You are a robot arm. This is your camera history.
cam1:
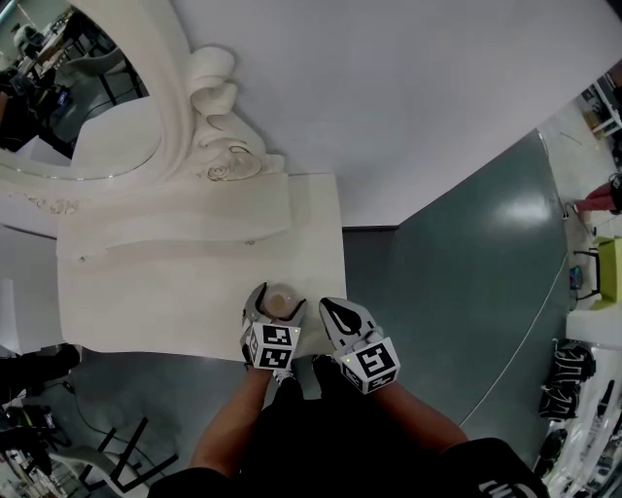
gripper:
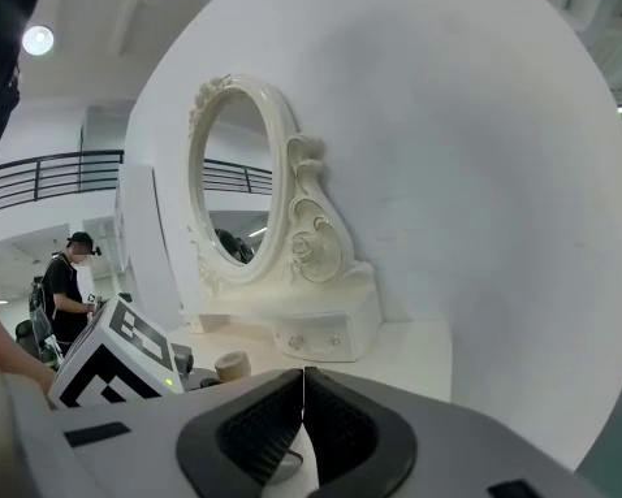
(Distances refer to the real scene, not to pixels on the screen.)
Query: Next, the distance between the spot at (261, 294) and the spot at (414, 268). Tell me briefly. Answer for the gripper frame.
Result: Approximately 38.6cm.
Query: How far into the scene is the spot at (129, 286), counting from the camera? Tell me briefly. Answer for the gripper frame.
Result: Somewhere near 142.6cm.
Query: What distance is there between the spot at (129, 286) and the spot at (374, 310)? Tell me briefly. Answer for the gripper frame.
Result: Roughly 213.8cm.
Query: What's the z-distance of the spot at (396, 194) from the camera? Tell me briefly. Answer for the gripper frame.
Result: Around 33.0cm.
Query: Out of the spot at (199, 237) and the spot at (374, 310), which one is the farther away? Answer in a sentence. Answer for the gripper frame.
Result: The spot at (199, 237) is further.
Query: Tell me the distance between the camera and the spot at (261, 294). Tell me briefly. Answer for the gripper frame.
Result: 51.9cm or so.
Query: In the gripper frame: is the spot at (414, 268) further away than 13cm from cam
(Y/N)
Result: Y
